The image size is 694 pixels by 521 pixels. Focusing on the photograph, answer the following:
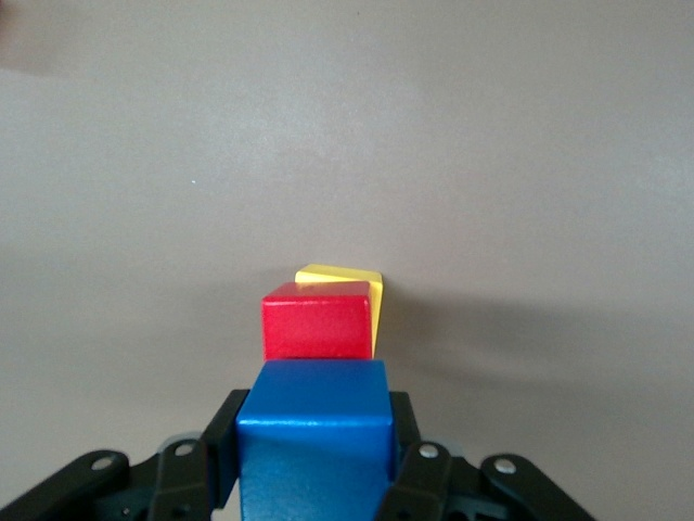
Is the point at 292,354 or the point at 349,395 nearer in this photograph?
the point at 349,395

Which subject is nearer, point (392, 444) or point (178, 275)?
point (392, 444)

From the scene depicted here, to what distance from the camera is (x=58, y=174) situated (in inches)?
11.57

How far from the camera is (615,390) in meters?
0.281

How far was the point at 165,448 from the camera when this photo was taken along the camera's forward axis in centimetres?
11.6

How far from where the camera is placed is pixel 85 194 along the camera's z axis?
0.964ft

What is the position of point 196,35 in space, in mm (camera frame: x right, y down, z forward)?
(-102, -151, 278)

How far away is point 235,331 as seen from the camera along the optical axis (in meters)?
0.295

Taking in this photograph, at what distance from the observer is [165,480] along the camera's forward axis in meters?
0.103

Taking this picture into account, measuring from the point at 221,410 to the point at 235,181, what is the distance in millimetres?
182

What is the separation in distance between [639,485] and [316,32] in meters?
0.376

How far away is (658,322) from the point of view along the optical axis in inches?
10.82

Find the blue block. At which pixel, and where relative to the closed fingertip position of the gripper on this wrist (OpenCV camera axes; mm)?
(315, 435), offset (0, -5, -33)

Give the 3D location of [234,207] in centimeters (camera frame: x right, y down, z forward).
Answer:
(-7.9, -3.7, 28.7)

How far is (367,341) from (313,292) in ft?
0.115

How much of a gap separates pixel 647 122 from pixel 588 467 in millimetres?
233

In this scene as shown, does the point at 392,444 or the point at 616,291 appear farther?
the point at 616,291

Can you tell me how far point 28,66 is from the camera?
0.945ft
